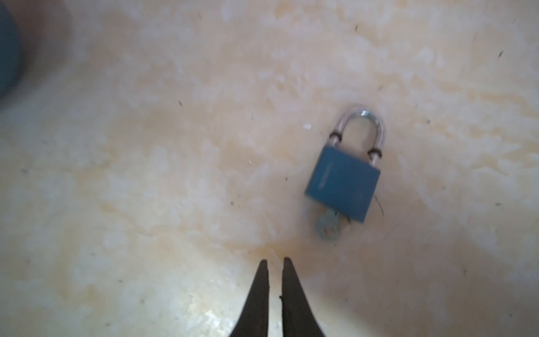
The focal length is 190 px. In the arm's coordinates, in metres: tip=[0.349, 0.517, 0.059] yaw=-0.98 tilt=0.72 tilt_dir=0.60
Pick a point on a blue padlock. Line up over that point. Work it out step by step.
Blue padlock: at (344, 187)
Going straight down, the gripper lands at: (271, 255)
Error right in the picture ≈ 0.051 m
Error up in the picture ≈ 0.044 m
Picture right, in the arm's axes = (cos(yaw), sin(yaw)) = (cos(-0.98), sin(-0.98)) = (0.557, -0.830)
Picture up, in the arm's axes = (-sin(yaw), cos(yaw)) = (0.830, 0.557)
Move = error right × picture right + error up × picture up = 0.051 × (0.557, -0.830) + 0.044 × (0.830, 0.557) = (0.065, -0.018) m
Goal = tip + move = (0.349, 0.517) + (0.065, -0.018) = (0.414, 0.499) m
Distance to move = √(0.065² + (-0.018)²) = 0.067 m
Lined up before the move (within 0.02 m)? 0.067 ≥ 0.02, so no
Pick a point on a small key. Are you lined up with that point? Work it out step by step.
Small key: at (328, 229)
Going straight down, the gripper lands at: (271, 255)
Error right in the picture ≈ 0.041 m
Error up in the picture ≈ 0.017 m
Picture right, in the arm's axes = (cos(yaw), sin(yaw)) = (cos(-0.98), sin(-0.98)) = (0.557, -0.830)
Picture up, in the arm's axes = (-sin(yaw), cos(yaw)) = (0.830, 0.557)
Move = error right × picture right + error up × picture up = 0.041 × (0.557, -0.830) + 0.017 × (0.830, 0.557) = (0.037, -0.025) m
Goal = tip + move = (0.349, 0.517) + (0.037, -0.025) = (0.386, 0.492) m
Distance to move = √(0.037² + (-0.025)²) = 0.045 m
Lined up (within 0.02 m)? 0.045 ≥ 0.02, so no
